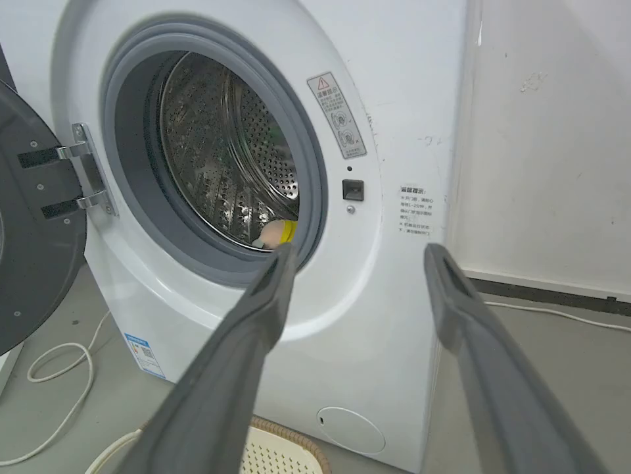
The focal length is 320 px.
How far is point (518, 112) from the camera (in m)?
0.699
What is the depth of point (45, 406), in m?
0.656
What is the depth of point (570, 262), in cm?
78.4
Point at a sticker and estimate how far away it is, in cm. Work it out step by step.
Location: (322, 83)
Edge pixels: (318, 75), (358, 156)
Size in the image = sqrt((358 - 318)^2 + (156 - 75)^2) = 90 px
Physical size ≈ 8.2 cm
Depth = focal length * physical size / size in the image = 320 * 8.2 / 90 = 29.2 cm
